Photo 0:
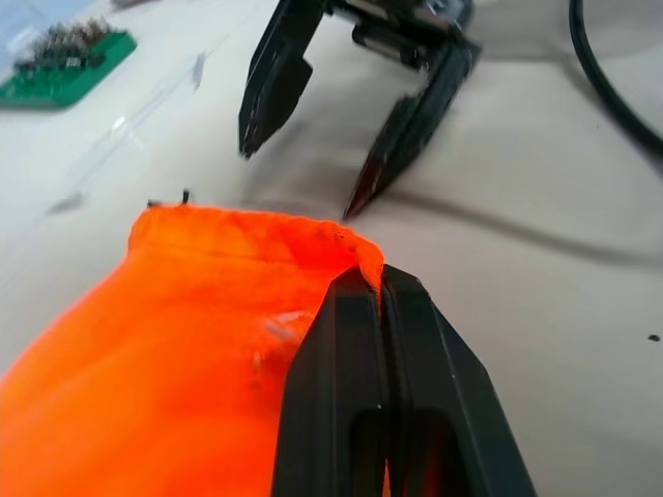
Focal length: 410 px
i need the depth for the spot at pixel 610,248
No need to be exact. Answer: 12 centimetres
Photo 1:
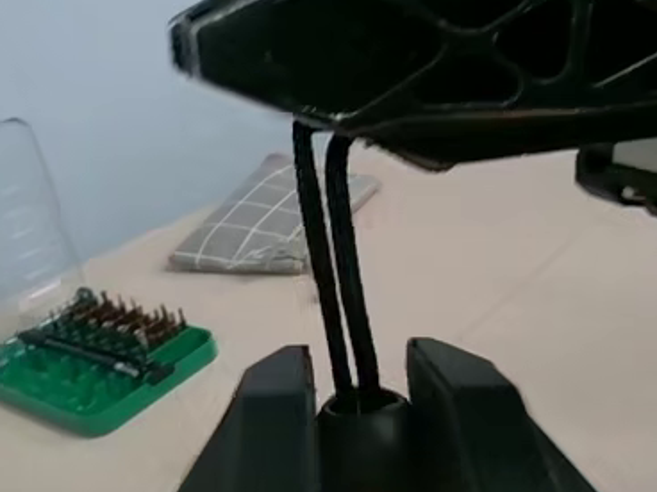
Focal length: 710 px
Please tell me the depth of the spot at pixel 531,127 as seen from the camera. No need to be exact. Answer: 8 centimetres
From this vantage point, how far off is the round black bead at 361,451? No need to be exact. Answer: 9 centimetres
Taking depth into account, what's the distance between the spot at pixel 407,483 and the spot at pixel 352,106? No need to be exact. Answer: 5 centimetres
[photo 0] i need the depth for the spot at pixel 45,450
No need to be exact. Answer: 14 centimetres
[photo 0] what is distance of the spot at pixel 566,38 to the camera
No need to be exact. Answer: 18 centimetres
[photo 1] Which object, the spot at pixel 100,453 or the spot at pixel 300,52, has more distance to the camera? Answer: The spot at pixel 100,453
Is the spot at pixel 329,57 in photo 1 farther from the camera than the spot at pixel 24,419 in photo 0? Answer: Nope
